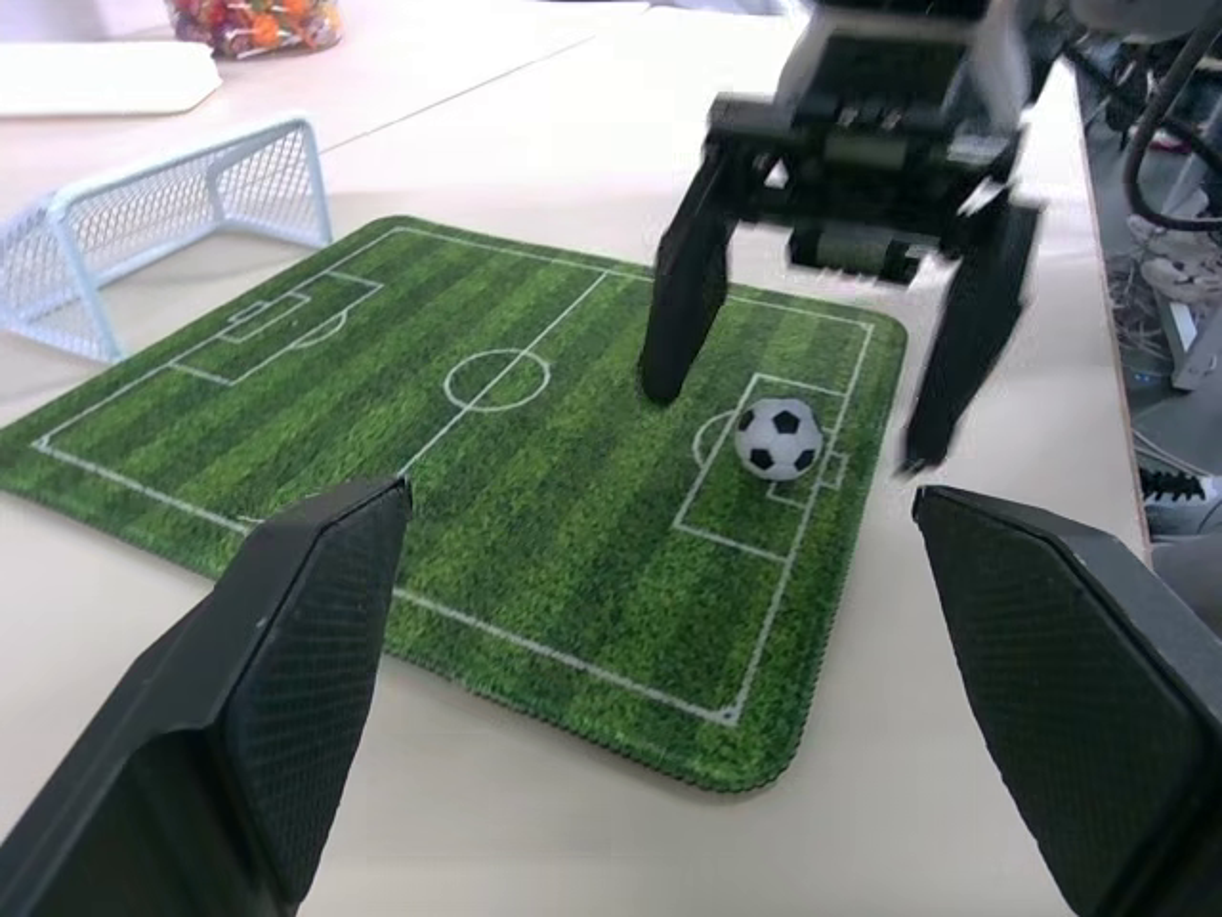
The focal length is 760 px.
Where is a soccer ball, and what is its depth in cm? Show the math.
Pixel: (779, 438)
Edge pixels: (734, 440), (823, 440)
Size in the image = 823 - 734 = 89 px
Real size ≈ 2.3 cm
Depth = focal length · real size / size in the image = 760 · 2.3 / 89 = 19.6 cm
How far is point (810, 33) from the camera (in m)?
0.182
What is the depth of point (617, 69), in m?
0.599
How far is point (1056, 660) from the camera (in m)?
0.072
